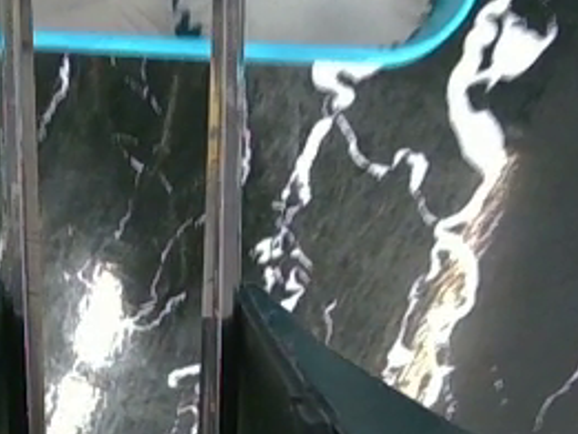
Prompt: For pixel 377,401 and pixel 413,229, which is farther from the camera?
Response: Pixel 413,229.

Prompt: From the camera, how far is pixel 65,131? Roughly is fine.
Response: Approx. 249 millimetres.

Prompt: What's the depth to pixel 118,313? Roughly is fine.
Response: Approx. 263 millimetres.

Prompt: Pixel 65,131 to pixel 413,229, how far? Roughly is fine.
Response: Approx. 108 millimetres.

